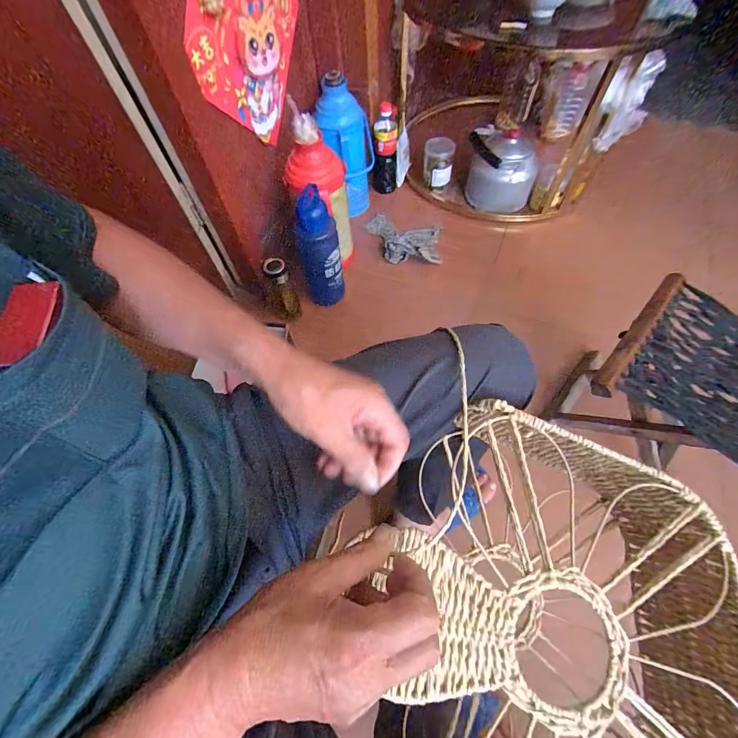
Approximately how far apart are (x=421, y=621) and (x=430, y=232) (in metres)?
1.08

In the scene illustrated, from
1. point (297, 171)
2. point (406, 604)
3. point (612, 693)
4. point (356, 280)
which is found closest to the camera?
point (406, 604)

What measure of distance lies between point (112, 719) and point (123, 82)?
0.83m

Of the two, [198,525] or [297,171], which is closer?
[198,525]

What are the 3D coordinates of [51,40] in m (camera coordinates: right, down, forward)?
(-0.470, -0.486, 0.508)

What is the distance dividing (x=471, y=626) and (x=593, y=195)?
1.20 metres

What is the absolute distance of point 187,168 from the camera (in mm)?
739

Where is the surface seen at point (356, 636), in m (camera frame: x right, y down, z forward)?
(-0.007, 0.155, 0.198)

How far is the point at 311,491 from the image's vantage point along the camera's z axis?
1.216 feet

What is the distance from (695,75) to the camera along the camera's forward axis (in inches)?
30.98

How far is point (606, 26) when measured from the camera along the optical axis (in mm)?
843

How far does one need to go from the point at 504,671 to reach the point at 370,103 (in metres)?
1.32

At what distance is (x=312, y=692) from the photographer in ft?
0.64

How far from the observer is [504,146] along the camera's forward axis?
40.91 inches

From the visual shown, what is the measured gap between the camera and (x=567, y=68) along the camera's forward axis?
3.709 feet

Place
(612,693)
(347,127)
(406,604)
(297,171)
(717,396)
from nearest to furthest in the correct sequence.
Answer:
(406,604), (612,693), (717,396), (297,171), (347,127)

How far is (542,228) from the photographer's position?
1.10 m

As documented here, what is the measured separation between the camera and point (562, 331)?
3.119 feet

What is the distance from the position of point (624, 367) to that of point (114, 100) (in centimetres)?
95.8

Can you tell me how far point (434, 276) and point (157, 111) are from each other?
2.478 ft

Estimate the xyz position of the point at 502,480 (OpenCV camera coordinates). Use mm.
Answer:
(117, 98, 301)

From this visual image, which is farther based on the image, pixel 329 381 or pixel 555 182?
pixel 555 182

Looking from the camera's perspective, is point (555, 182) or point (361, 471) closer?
point (361, 471)
